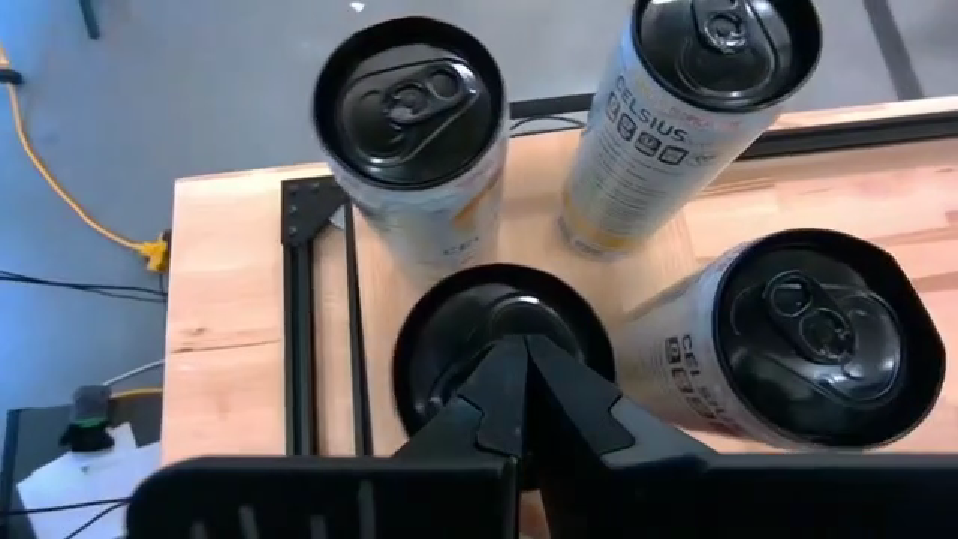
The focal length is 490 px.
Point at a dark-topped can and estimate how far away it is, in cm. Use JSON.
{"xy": [410, 105], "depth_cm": 13.3}
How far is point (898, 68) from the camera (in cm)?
145.5
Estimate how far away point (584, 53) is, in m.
1.48
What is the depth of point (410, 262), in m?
0.20
